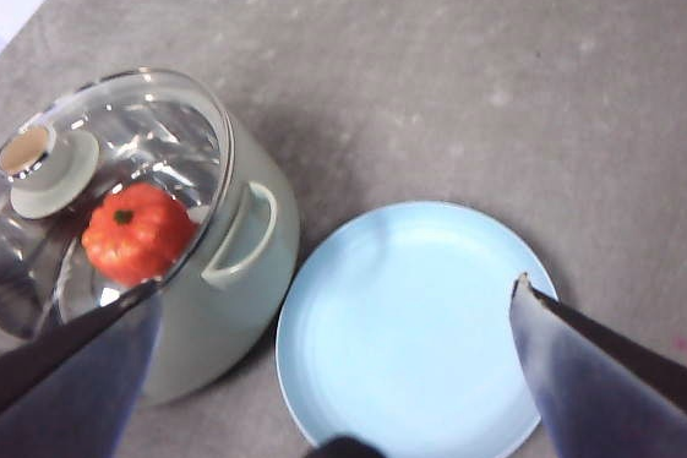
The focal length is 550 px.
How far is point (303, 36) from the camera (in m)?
0.62
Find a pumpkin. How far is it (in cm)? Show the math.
Pixel: (134, 234)
Edges: (99, 272), (173, 198)
Size in pixels = sqrt((173 - 99)^2 + (272 - 198)^2) = 105 px
Real size ≈ 7.5 cm
Distance = focal length * real size / size in pixels = 550 * 7.5 / 105 = 39.3 cm
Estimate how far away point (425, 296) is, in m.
0.41
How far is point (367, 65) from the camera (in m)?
0.56
